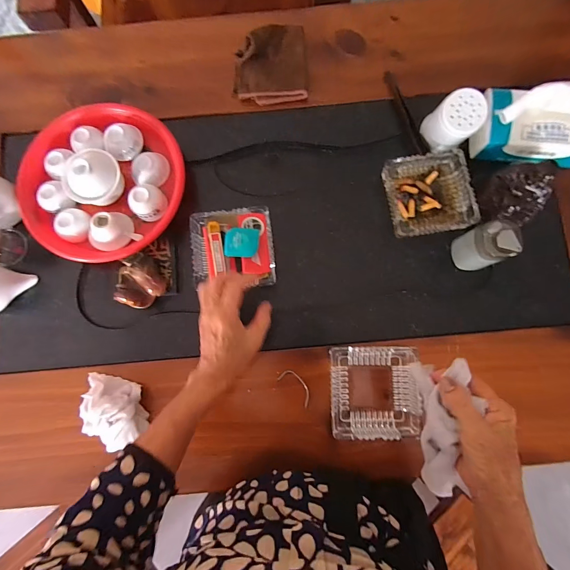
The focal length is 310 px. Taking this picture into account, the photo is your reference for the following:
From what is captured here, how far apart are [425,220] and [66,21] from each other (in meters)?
0.87

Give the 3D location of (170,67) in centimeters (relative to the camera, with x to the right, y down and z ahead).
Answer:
(-19.6, -37.2, 53.6)

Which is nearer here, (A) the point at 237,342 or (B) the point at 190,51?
(A) the point at 237,342

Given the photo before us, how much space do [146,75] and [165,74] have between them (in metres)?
0.03

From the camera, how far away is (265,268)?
0.46 m

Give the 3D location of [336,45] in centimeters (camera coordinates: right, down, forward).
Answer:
(8.9, -40.9, 53.3)

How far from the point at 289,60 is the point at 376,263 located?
1.212ft

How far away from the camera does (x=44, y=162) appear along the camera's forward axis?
50.1cm

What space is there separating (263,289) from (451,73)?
19.70 inches

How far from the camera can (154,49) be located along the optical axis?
54.4 cm

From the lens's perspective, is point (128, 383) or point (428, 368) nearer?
point (428, 368)

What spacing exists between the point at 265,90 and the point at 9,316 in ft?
1.80

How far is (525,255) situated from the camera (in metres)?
0.48

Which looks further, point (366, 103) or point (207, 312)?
point (366, 103)

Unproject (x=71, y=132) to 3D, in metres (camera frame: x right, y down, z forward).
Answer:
(-0.348, -0.249, 0.510)

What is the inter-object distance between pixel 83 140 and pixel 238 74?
0.28 metres

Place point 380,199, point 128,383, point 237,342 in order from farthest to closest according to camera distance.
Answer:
1. point 380,199
2. point 128,383
3. point 237,342

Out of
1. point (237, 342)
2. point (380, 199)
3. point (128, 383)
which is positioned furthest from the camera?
point (380, 199)

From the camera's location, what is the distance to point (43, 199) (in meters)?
0.49

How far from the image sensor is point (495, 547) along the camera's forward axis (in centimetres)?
28.1

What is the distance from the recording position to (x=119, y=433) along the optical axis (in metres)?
0.43

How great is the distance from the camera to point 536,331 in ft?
1.55

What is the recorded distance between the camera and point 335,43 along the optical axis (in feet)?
1.75
